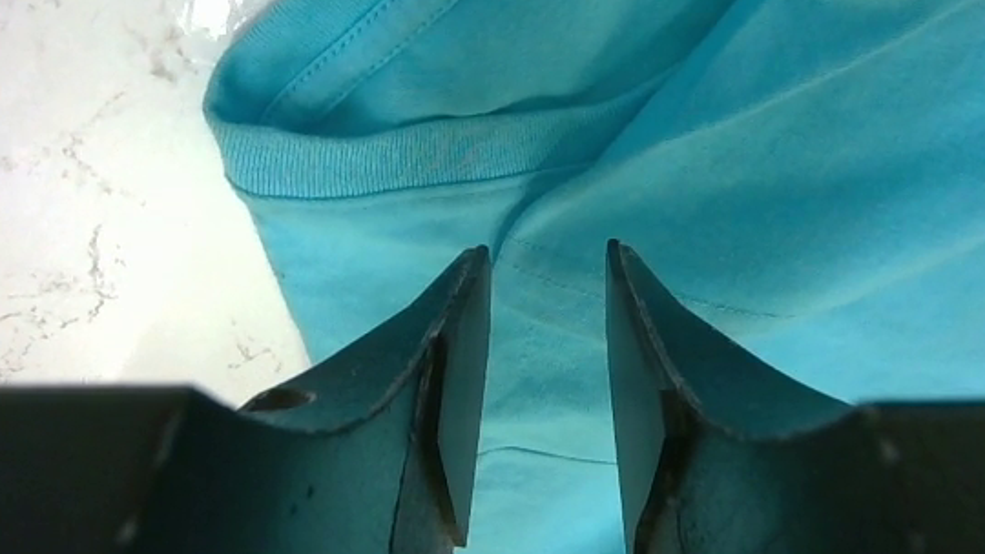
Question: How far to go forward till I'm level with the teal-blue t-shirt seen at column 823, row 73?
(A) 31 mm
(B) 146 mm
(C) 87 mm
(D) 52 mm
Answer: A

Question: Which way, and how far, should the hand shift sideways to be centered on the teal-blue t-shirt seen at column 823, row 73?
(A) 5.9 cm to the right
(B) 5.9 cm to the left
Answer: A

